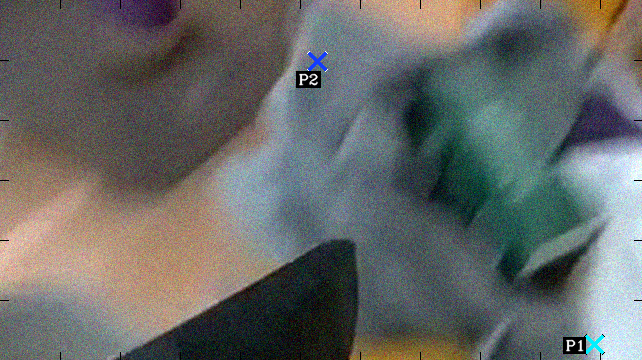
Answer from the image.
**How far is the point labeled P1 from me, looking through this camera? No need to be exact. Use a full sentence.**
Relative to the camera, the point labeled P1 sits at a depth of 242 mm.

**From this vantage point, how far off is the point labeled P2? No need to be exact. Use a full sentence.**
The estimated depth of the point labeled P2 from the camera is 273 mm.

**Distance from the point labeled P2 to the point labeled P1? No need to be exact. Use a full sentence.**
The distance from the point labeled P1 to the point labeled P2 is 138 mm.

